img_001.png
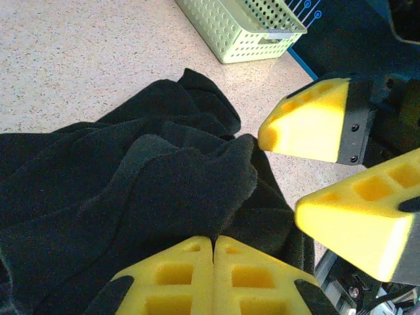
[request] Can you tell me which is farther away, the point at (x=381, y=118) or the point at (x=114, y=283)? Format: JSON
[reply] {"answer": "point at (x=381, y=118)"}
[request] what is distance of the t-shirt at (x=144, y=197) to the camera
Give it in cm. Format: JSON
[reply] {"answer_cm": 11.5}
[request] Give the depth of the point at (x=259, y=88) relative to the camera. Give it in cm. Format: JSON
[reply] {"answer_cm": 50.3}
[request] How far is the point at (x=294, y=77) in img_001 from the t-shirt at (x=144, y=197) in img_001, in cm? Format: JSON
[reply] {"answer_cm": 55.9}
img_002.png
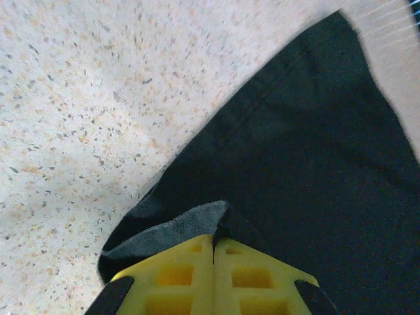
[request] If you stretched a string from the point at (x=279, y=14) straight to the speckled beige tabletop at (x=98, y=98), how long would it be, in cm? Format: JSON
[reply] {"answer_cm": 20.2}
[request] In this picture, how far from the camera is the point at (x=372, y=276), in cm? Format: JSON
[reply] {"answer_cm": 32.6}
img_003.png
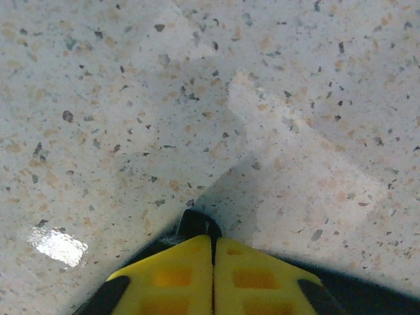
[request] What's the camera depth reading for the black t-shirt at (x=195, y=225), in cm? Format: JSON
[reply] {"answer_cm": 9.2}
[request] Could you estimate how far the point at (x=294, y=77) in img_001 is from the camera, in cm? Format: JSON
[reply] {"answer_cm": 58.6}
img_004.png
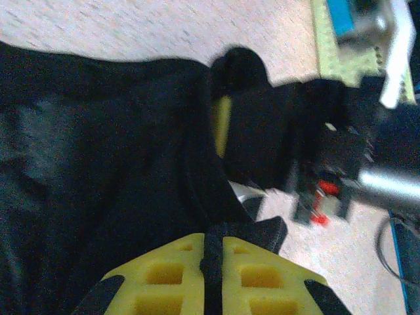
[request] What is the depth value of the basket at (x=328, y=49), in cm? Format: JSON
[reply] {"answer_cm": 40.4}
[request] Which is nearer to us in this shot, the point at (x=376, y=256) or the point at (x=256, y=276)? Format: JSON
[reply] {"answer": "point at (x=256, y=276)"}
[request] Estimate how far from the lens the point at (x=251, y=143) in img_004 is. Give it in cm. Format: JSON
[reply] {"answer_cm": 14.0}
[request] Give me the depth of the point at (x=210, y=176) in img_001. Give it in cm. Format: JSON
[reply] {"answer_cm": 11.2}
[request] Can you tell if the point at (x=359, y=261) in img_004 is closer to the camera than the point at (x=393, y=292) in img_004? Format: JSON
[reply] {"answer": true}
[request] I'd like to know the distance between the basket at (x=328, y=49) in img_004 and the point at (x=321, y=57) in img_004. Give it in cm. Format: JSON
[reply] {"answer_cm": 1.4}
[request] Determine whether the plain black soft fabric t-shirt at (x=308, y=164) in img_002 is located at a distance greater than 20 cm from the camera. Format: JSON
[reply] {"answer": true}
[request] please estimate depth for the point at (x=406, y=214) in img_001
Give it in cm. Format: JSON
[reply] {"answer_cm": 7.7}
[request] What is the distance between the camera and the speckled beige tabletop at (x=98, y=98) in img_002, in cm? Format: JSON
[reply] {"answer_cm": 16.6}
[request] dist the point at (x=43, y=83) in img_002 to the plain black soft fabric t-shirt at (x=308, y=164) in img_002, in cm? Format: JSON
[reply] {"answer_cm": 24.1}
